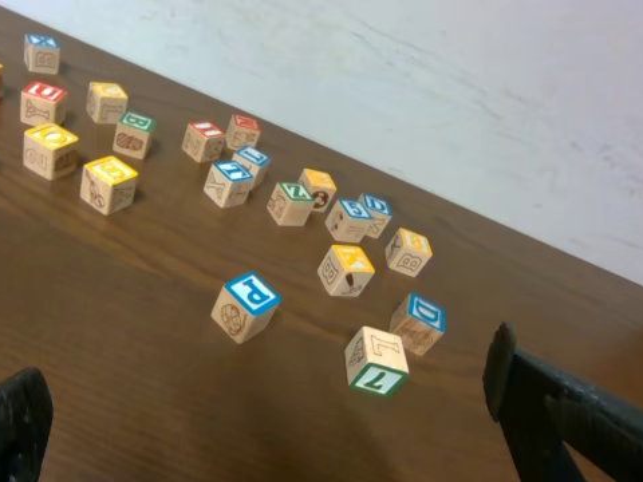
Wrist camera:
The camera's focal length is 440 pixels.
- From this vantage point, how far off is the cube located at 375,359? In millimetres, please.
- Somewhere near 275 mm.
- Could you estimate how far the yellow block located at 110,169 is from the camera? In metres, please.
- It's 0.331 m away.
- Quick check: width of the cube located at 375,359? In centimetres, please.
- 4.0 cm, roughly.
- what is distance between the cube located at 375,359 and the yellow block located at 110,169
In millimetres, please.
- roughly 234 mm
